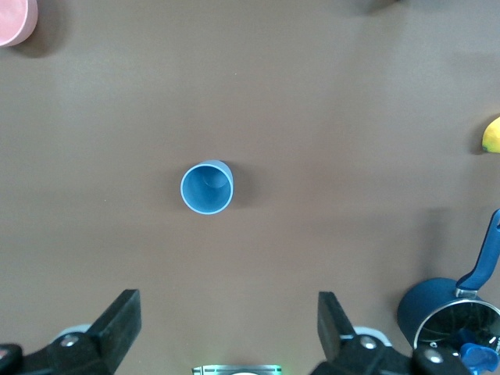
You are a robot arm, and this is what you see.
- Quick sanity check: is the cup at (207, 187) closer than 0.6 meters to the end effector tips? True or false?
- True.
